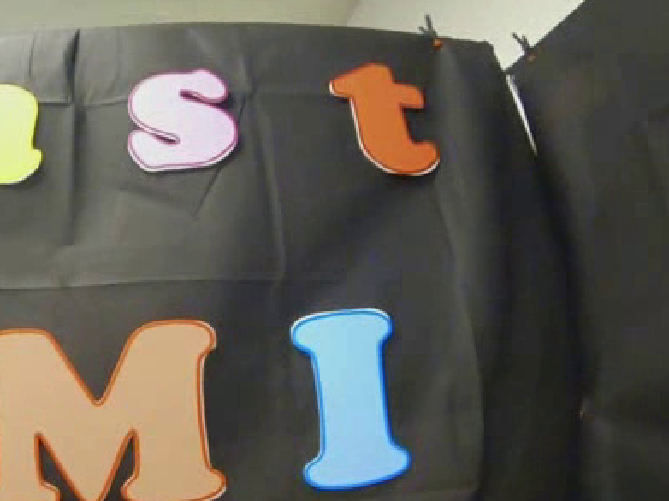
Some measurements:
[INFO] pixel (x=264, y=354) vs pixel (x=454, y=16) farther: pixel (x=454, y=16)
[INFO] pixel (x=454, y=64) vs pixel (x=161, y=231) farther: pixel (x=454, y=64)
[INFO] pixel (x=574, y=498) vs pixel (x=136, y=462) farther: pixel (x=574, y=498)
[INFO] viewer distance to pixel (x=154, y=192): 0.911 m
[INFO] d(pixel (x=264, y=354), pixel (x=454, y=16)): 1.767 m
